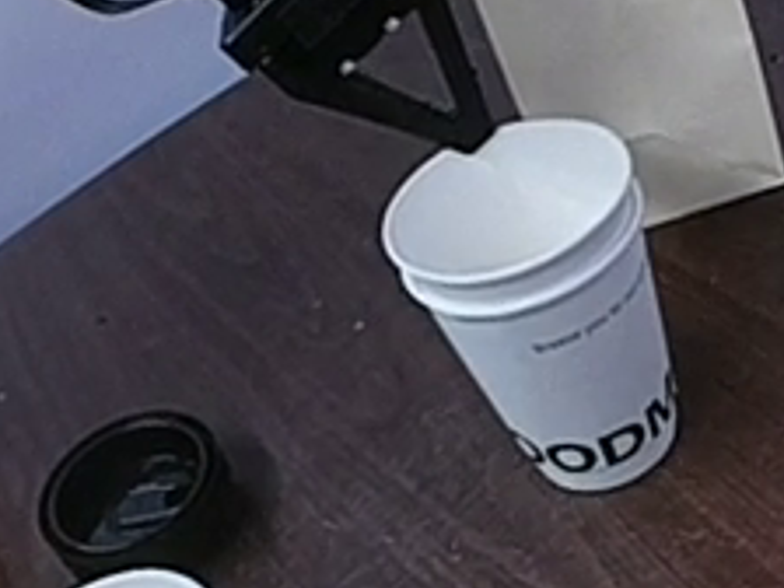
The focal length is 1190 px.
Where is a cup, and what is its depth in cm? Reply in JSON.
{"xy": [561, 362], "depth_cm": 41.3}
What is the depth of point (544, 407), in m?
0.429
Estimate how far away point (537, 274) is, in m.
0.386
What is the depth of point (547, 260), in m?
0.385
